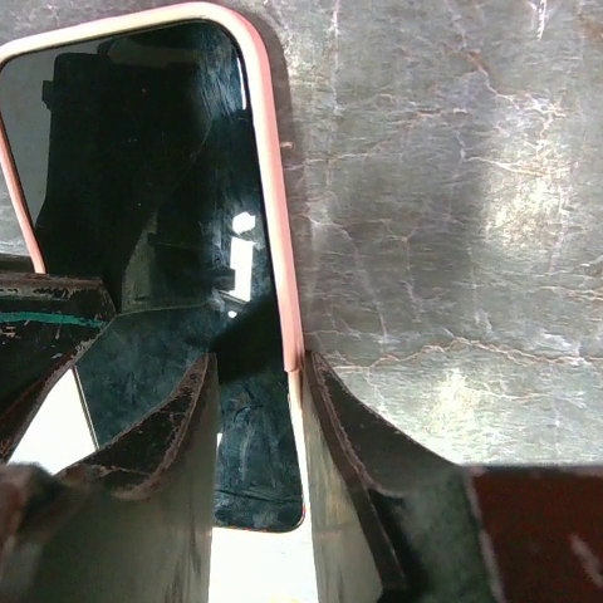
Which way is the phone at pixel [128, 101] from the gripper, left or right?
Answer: left
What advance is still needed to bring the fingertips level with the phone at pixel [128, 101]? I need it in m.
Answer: 0.042 m
